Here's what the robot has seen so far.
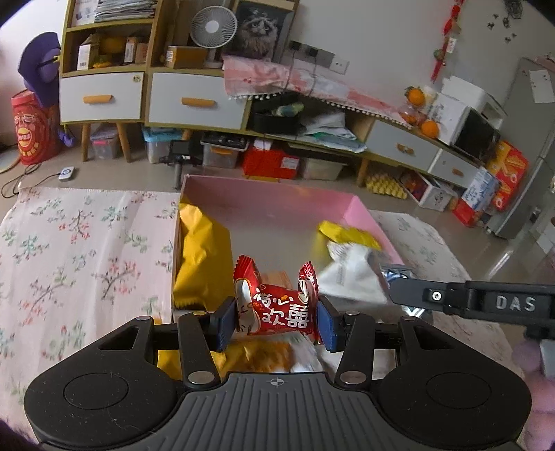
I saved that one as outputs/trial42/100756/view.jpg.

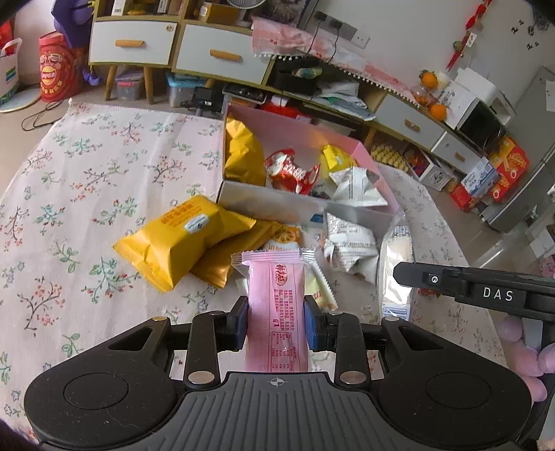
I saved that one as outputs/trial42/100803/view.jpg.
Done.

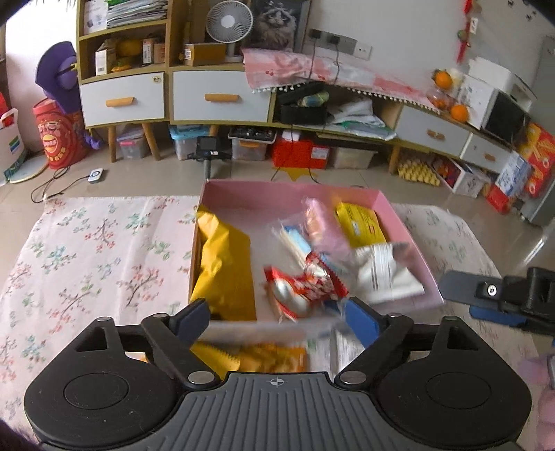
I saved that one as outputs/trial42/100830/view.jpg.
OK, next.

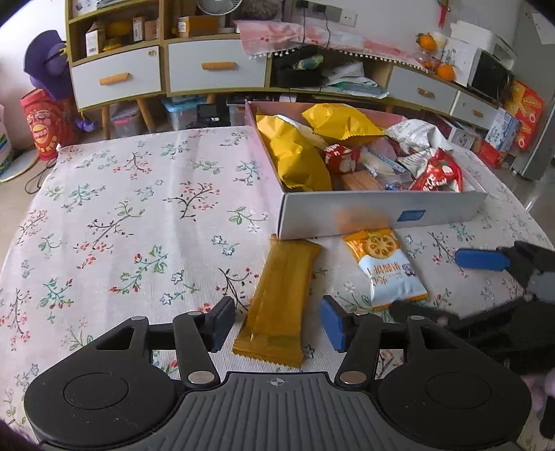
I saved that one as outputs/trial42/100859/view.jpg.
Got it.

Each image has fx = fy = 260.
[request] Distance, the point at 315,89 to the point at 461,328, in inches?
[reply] 39.4
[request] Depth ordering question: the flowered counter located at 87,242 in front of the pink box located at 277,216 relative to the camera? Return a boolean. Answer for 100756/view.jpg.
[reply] true
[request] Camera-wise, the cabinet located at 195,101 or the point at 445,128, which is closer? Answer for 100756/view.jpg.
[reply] cabinet located at 195,101
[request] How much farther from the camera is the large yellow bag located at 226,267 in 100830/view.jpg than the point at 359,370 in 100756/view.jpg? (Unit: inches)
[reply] 5.8
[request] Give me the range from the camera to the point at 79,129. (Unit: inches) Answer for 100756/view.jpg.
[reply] 29.6
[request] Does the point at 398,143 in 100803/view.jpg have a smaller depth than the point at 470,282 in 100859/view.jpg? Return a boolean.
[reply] false
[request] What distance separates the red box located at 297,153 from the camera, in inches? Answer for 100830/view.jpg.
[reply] 39.5
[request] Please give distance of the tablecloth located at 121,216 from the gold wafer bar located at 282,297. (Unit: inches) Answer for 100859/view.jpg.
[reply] 6.5
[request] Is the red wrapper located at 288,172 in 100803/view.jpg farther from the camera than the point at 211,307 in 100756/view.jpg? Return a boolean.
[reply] true
